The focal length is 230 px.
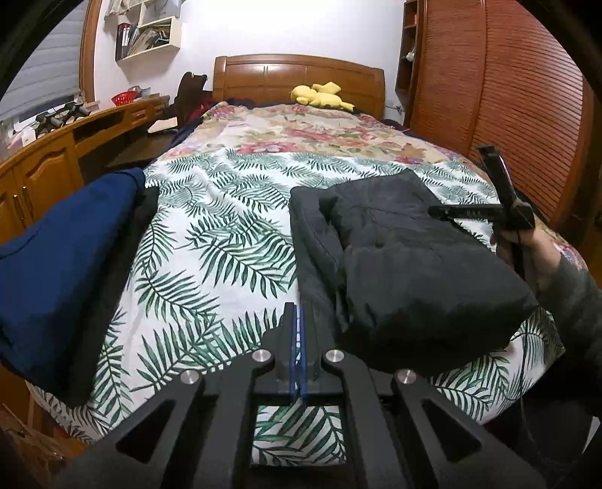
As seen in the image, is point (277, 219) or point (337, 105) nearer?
point (277, 219)

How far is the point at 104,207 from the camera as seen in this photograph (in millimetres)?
223

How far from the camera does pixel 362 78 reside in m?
1.577

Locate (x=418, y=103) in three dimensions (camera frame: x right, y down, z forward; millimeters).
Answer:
(945, -1160, 1373)

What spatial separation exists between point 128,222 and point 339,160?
0.606 metres

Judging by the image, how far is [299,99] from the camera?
4.746 ft

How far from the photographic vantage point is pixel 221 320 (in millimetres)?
214

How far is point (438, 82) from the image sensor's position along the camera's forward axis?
1.086 metres

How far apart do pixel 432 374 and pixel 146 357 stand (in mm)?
276

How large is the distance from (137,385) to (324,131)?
125.0 centimetres

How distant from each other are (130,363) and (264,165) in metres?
0.557

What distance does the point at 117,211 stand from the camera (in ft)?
0.756

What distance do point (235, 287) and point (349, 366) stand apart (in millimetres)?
196

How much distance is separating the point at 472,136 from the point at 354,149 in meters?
0.821

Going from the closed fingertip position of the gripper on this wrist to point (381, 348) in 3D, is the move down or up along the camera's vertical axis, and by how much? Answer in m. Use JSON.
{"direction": "down", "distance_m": 0.039}

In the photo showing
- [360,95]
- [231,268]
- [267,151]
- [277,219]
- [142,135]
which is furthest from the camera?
[360,95]

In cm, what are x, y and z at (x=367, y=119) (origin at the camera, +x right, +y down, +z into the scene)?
(53.0, -101.5, 153.3)

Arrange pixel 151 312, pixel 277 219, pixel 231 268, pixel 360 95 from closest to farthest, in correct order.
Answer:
pixel 151 312, pixel 231 268, pixel 277 219, pixel 360 95

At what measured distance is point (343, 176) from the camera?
23.02 inches

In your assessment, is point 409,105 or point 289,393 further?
point 409,105

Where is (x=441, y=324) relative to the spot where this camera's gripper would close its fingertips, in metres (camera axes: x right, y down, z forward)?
(0.105, 0.019, 0.010)

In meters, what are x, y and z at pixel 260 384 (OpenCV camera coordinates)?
(-0.013, 0.046, 0.069)

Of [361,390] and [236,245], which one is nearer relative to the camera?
[361,390]

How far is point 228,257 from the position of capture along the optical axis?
289 millimetres

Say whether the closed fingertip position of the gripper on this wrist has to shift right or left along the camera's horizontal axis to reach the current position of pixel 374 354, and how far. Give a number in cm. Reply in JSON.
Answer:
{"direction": "right", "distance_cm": 5.8}

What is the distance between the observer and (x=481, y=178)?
651 millimetres

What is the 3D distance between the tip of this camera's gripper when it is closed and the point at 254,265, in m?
0.164
